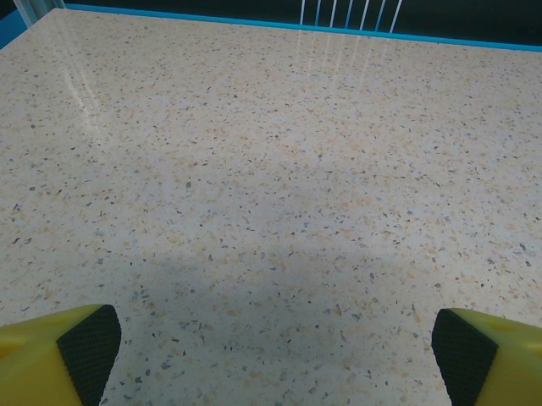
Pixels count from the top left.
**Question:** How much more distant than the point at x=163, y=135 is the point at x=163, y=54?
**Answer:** 8 centimetres

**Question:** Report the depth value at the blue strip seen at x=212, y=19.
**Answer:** 39 centimetres

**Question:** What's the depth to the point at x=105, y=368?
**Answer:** 9 centimetres

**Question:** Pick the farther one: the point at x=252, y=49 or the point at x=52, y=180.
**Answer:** The point at x=252, y=49

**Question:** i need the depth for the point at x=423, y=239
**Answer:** 20 centimetres

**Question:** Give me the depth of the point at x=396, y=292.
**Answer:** 18 centimetres

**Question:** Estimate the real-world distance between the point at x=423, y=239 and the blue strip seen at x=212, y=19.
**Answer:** 35 centimetres

